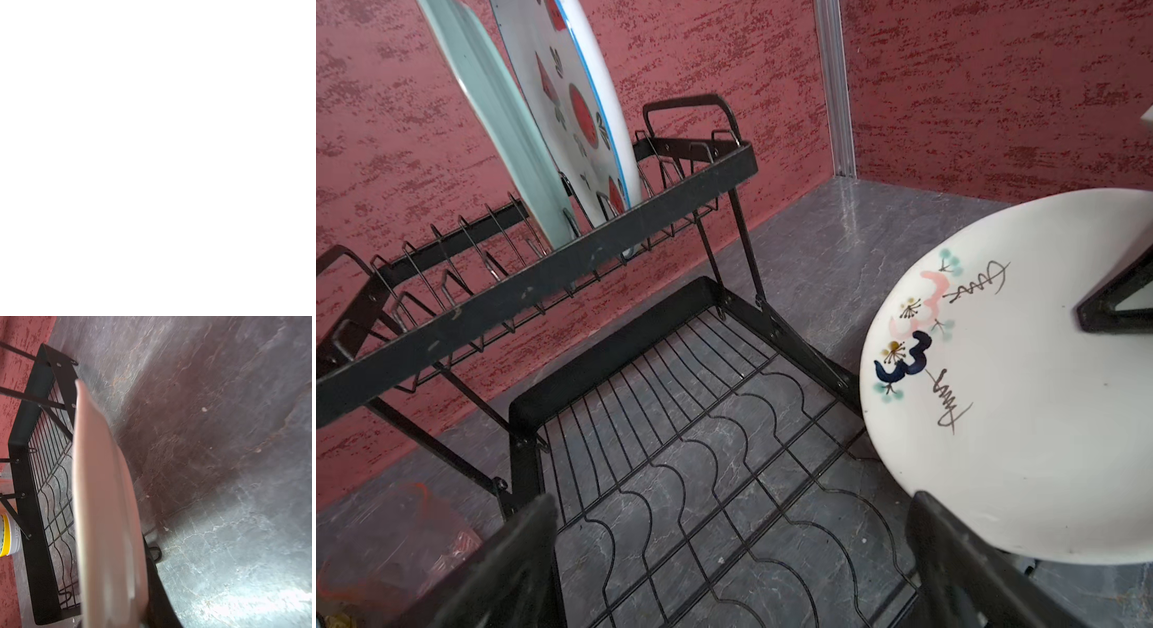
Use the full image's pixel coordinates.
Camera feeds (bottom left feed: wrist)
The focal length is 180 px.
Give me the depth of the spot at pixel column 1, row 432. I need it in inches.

22.8 in

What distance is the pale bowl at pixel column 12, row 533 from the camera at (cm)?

42.5 cm

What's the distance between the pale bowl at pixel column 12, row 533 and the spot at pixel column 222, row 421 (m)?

0.556 m

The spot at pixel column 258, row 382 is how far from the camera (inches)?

6.7 in

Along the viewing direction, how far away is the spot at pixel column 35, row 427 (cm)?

41.7 cm

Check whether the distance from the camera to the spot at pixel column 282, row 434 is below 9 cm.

no

